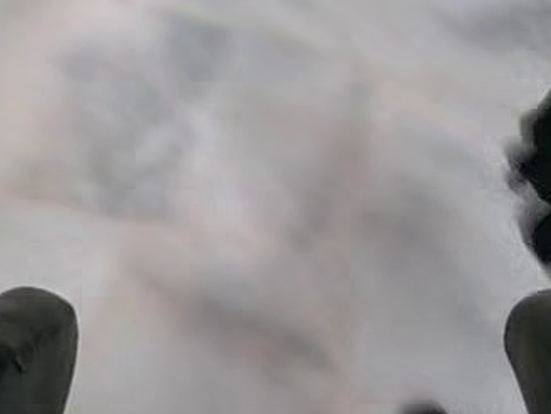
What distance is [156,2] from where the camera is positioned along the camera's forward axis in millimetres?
801

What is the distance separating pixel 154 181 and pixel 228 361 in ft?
0.67

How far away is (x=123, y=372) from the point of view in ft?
2.11

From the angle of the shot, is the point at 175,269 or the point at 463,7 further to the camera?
the point at 463,7

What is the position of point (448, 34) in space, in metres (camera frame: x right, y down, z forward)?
(0.217, -0.215, 0.884)

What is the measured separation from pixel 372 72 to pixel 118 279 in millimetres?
400

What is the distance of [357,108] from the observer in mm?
827

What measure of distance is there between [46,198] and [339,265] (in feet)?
1.04

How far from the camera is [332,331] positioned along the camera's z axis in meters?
0.72

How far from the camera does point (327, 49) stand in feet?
2.75

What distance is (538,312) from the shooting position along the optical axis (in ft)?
0.31

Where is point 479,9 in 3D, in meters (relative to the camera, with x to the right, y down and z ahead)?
(0.262, -0.252, 0.905)

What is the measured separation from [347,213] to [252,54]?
8.54 inches

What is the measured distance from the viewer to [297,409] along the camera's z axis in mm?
676

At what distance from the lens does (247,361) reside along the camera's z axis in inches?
26.74

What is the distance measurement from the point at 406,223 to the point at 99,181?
351mm

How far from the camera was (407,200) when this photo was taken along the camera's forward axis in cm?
81.0

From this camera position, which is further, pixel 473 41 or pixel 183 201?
pixel 473 41

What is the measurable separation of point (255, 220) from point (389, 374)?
21.9 centimetres

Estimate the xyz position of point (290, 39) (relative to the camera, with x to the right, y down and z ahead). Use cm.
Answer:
(1.7, -19.7, 82.8)
